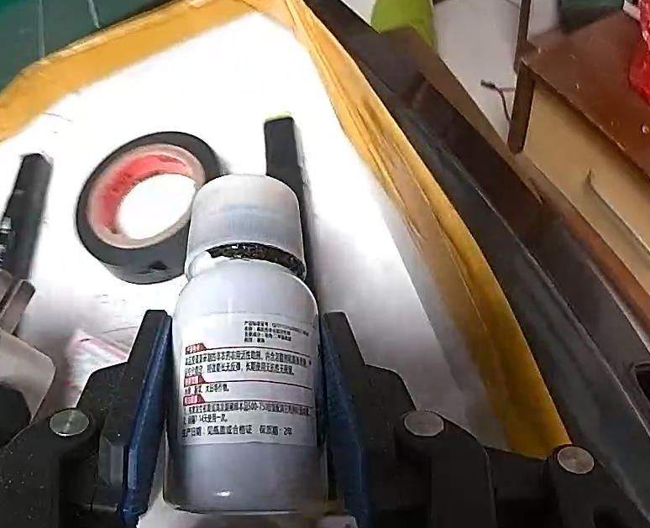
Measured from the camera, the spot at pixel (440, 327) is 5.8 inches away.
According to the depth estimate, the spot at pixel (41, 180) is 7.8 inches from the camera.
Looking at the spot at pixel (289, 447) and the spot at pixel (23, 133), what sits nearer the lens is the spot at pixel (289, 447).
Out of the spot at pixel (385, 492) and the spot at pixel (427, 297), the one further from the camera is the spot at pixel (427, 297).
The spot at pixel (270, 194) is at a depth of 4.9 inches.
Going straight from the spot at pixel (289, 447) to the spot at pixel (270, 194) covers 2.4 inches.
